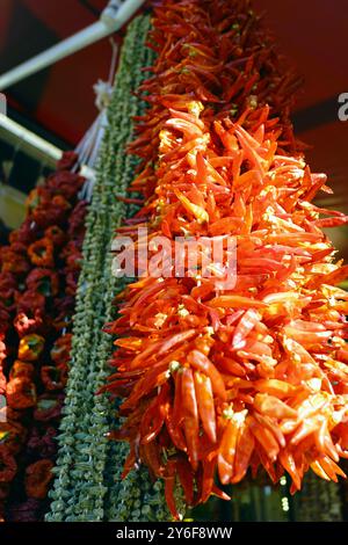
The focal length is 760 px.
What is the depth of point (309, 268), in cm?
91.7
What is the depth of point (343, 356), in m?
0.885
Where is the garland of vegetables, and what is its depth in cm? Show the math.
Position in the image: (95, 347)
Edge pixels: (92, 517), (140, 16)
Size in the image = √((140 - 92)² + (517 - 16)²) = 503 px
Physical size ≈ 69.4 cm
Depth = focal length × physical size / size in the image = 760 × 69.4 / 503 = 104.9 cm
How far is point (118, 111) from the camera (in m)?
1.320
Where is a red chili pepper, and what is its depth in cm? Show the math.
Position in the image: (190, 415)
Edge pixels: (186, 368), (194, 469)
Size in the image = √((194 - 186)² + (469 - 368)²) = 101 px
Physical size ≈ 10.3 cm
Depth = focal length × physical size / size in the image = 760 × 10.3 / 101 = 77.5 cm
